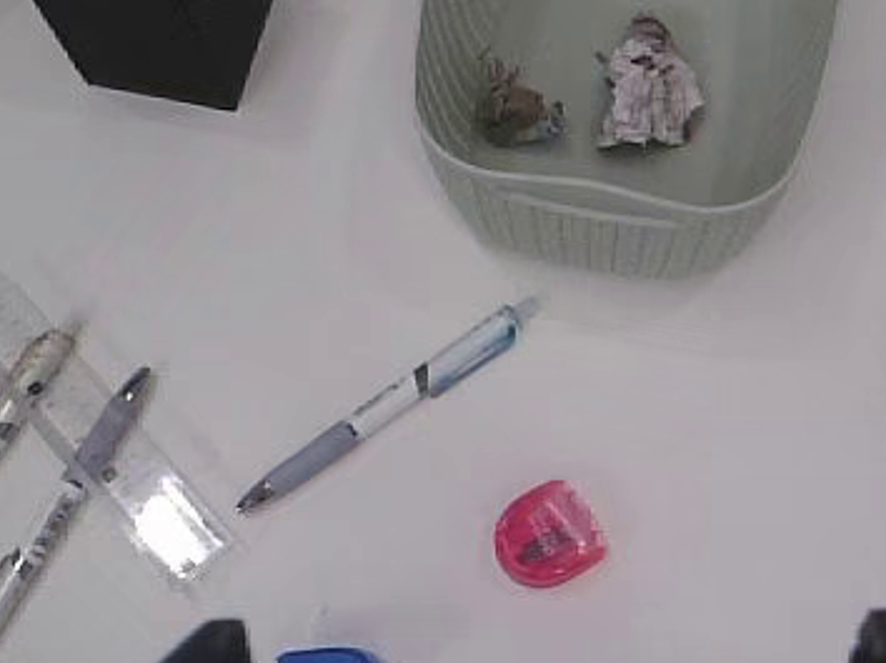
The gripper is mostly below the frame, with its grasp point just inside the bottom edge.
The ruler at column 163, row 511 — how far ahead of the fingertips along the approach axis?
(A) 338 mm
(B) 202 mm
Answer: A
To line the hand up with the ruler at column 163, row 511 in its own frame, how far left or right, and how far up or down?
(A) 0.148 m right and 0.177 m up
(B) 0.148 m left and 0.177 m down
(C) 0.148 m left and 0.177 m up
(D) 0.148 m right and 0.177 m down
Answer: B
